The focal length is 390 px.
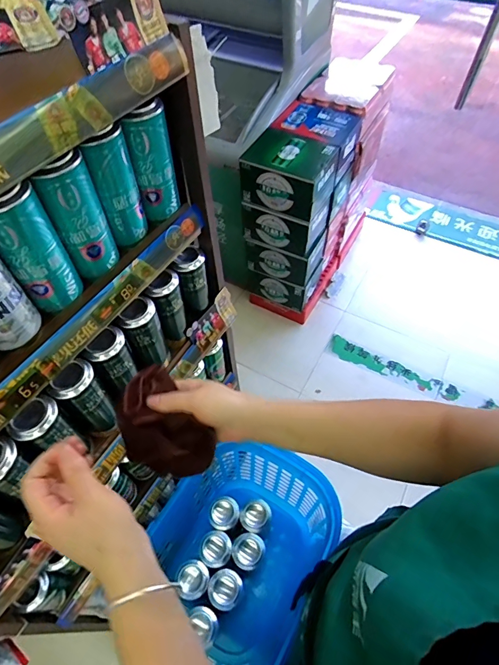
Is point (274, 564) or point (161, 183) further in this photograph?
point (274, 564)

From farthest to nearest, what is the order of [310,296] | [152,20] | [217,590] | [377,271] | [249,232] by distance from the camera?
[377,271] > [310,296] > [249,232] > [217,590] > [152,20]

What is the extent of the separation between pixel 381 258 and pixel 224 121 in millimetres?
1153

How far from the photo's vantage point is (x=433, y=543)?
0.265m

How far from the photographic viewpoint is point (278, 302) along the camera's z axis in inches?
73.18

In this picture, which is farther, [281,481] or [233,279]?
[233,279]

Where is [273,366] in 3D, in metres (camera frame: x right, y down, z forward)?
(0.109, 0.158, 1.804)

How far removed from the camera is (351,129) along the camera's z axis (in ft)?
4.705

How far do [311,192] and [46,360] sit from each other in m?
1.064

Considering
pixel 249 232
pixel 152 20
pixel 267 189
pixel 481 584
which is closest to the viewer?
pixel 481 584

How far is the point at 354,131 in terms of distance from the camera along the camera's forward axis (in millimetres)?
1451

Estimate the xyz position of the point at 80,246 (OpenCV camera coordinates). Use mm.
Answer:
(-204, -103, 472)

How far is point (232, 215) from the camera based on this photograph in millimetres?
1652

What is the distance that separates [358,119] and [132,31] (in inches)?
50.47

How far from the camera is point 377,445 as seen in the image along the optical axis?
431mm

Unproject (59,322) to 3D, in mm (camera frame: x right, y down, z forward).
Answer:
(-239, -13, 495)

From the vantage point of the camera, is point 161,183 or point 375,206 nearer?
point 161,183

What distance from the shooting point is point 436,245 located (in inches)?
88.32

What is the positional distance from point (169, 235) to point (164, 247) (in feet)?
0.063

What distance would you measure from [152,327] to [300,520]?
62.9 cm

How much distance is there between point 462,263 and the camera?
219.7cm

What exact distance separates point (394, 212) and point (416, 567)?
2491 millimetres

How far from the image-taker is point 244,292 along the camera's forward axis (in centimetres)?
200.6
